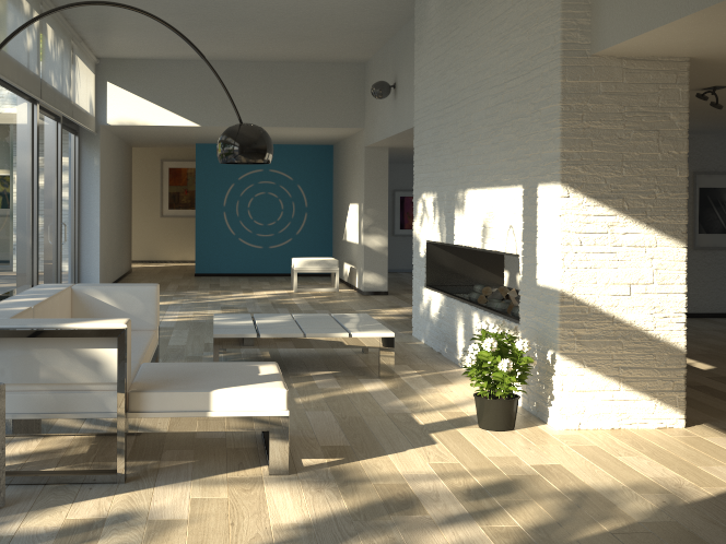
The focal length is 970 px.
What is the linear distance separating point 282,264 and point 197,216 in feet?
5.32

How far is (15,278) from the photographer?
7.71 m

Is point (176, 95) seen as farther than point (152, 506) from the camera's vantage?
Yes

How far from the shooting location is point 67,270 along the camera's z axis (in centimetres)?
1155

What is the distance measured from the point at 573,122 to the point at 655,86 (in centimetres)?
48

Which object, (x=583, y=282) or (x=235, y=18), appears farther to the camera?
(x=235, y=18)

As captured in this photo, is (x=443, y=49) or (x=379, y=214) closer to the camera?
(x=443, y=49)

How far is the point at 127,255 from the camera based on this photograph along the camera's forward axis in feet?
52.9

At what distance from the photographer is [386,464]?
4415 millimetres

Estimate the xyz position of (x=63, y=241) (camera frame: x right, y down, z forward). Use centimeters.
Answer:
(-322, -32, 1026)

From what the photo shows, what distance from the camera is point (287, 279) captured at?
1555 centimetres

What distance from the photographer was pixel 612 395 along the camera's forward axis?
521 centimetres

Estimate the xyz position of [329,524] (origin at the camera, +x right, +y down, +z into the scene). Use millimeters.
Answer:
(-124, 916, 3571)

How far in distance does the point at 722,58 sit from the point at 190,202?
15322 millimetres

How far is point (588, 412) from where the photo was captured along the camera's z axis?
205 inches

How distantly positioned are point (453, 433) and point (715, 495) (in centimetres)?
138

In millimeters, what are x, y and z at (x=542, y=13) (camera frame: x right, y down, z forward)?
(982, -1415, 5314)

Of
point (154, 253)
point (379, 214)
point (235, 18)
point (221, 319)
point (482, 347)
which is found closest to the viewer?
point (482, 347)

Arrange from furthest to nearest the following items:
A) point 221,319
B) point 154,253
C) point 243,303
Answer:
point 154,253, point 243,303, point 221,319

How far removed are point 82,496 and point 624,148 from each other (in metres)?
3.19

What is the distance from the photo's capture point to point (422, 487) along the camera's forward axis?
13.4 feet

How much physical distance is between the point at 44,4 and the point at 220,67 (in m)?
4.05

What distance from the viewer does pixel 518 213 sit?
5785 millimetres
